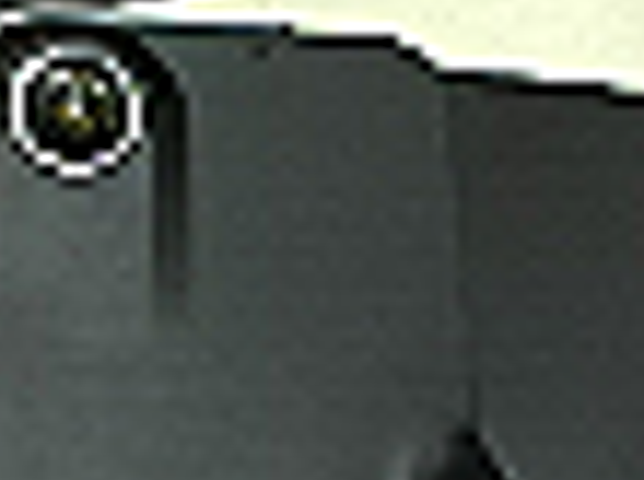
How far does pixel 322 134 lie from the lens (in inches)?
18.79

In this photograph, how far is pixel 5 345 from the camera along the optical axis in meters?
0.415

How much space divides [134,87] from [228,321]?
10.7cm

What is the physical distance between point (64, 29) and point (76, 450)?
0.574ft

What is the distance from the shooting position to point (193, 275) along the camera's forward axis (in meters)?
0.442

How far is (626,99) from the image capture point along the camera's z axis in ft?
1.935

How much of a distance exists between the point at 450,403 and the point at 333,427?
0.052m

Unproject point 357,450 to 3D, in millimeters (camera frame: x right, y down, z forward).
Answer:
(14, 86, 426)

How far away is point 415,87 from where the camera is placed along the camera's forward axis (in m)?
0.498

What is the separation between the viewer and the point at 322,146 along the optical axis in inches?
18.71

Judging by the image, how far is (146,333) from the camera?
429 mm

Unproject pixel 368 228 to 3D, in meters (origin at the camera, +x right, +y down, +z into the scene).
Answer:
(0.021, -0.005, 0.466)

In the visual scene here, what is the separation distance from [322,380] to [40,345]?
113 millimetres

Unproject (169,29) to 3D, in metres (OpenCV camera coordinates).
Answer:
(-0.066, -0.091, 0.472)

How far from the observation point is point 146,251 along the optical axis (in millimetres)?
440

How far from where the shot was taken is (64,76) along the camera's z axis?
0.446 meters

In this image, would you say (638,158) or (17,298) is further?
(638,158)

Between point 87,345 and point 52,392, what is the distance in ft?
0.076

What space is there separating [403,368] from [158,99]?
15.4 centimetres
